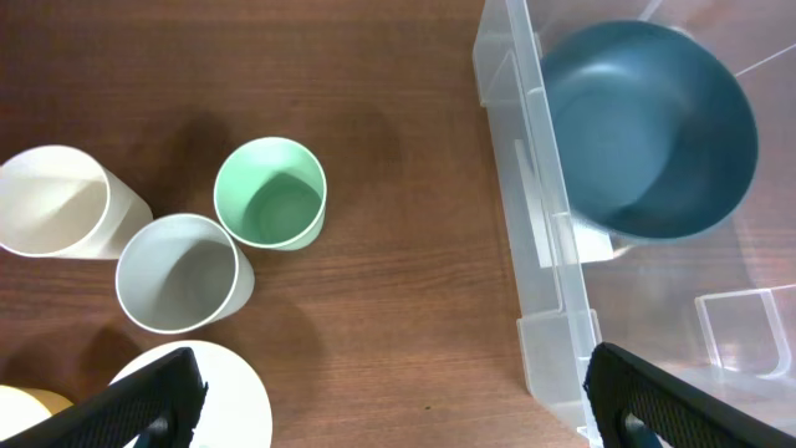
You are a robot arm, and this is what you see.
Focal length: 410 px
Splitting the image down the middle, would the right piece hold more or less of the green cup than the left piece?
Less
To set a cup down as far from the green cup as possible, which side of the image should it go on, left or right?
Right
